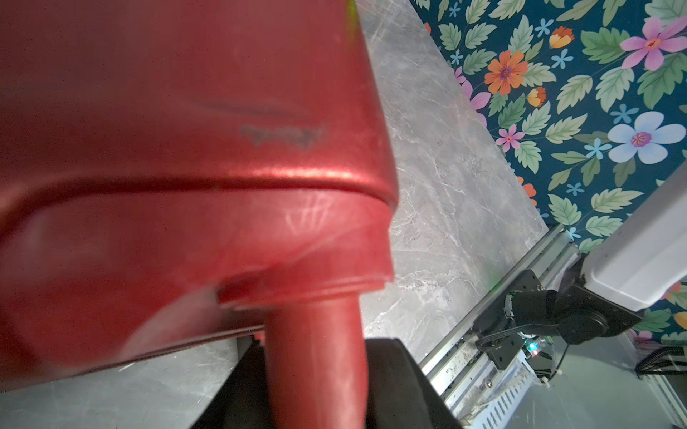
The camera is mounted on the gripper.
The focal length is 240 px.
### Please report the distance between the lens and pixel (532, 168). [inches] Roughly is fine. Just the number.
22

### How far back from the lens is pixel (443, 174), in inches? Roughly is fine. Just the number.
19

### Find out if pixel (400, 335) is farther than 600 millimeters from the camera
No

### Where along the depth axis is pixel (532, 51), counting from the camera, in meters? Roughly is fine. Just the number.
0.50

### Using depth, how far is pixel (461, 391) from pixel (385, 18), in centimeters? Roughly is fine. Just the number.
73

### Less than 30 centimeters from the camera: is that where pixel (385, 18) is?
No

